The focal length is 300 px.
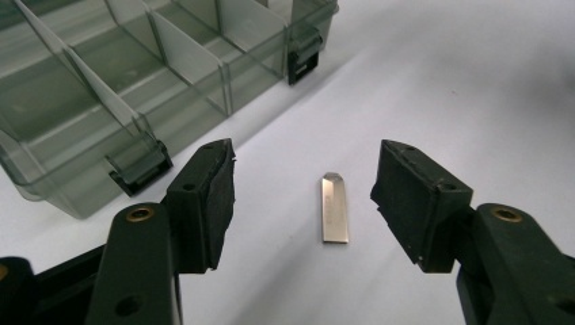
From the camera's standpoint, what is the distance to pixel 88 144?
0.166 meters

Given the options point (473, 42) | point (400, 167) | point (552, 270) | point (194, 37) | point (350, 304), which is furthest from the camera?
point (473, 42)

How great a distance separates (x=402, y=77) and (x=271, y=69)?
10.0 cm

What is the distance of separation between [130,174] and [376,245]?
12.3 centimetres

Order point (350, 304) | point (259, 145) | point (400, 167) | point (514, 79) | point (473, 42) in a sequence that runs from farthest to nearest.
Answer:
point (473, 42) → point (514, 79) → point (259, 145) → point (350, 304) → point (400, 167)

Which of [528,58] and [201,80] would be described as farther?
[528,58]

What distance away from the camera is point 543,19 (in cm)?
27.1

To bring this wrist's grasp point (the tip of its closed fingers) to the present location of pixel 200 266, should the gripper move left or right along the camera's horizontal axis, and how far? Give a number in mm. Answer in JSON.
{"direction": "left", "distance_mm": 31}

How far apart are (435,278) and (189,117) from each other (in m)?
0.147

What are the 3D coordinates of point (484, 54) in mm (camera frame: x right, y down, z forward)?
(160, -88, 237)

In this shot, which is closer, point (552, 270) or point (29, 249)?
point (552, 270)

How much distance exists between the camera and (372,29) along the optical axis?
24.4 centimetres

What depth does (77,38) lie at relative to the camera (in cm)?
21.0

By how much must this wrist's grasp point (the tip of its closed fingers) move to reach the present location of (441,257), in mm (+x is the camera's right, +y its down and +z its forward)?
(31, 23, -35)

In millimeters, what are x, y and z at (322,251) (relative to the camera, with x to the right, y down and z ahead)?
(17, 44, 146)

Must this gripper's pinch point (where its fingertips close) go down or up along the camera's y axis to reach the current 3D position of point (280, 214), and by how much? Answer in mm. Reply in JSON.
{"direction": "down", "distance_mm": 25}

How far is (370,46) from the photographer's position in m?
0.232

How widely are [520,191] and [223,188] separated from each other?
0.587 ft

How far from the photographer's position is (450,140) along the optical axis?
0.189 m

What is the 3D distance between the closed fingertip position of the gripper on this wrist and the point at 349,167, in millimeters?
66

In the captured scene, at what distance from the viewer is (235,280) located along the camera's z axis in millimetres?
136

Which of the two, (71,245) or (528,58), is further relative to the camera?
(528,58)

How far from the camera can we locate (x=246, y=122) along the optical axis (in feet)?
0.602

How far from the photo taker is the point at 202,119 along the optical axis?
0.536 feet

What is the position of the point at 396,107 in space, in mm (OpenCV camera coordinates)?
(74, -37, 199)

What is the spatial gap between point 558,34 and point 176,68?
0.324 m
